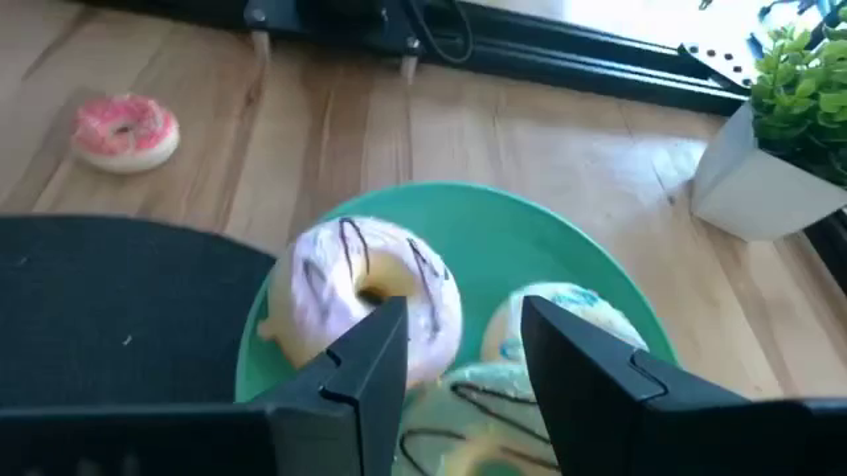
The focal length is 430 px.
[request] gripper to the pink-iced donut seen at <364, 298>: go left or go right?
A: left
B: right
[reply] A
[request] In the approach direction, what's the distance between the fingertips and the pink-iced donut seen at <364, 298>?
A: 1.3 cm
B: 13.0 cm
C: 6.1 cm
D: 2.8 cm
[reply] C
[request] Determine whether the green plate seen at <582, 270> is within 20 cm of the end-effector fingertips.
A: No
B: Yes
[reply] B
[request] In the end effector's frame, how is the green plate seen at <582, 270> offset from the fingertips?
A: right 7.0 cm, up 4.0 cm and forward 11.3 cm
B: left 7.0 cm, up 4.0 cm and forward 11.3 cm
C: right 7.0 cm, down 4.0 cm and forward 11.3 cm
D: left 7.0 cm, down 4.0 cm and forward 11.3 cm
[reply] C
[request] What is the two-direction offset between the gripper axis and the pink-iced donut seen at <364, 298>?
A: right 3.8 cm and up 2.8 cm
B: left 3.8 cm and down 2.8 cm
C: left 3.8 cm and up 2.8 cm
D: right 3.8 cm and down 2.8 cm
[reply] B
